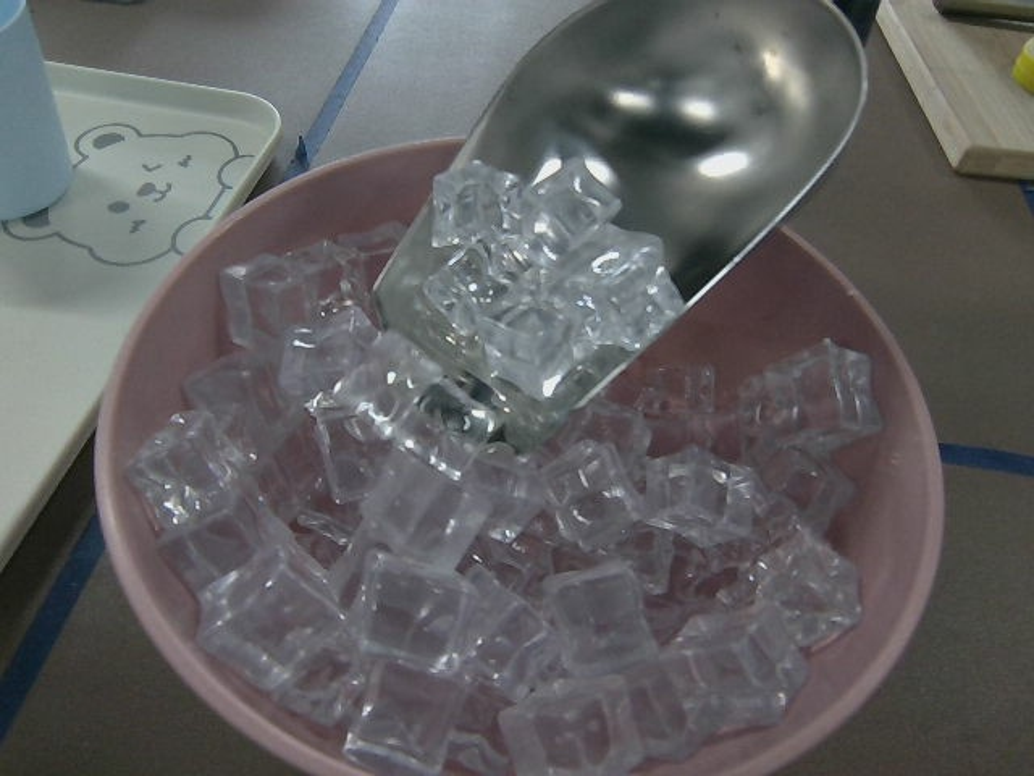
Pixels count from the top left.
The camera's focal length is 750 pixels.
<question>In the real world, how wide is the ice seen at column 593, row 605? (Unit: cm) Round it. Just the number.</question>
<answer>2</answer>
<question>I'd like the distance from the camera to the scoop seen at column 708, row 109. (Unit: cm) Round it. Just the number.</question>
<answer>20</answer>
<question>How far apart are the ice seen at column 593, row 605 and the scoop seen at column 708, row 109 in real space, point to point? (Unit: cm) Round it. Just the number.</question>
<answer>13</answer>
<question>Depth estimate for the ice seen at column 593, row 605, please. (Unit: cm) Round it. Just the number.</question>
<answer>19</answer>
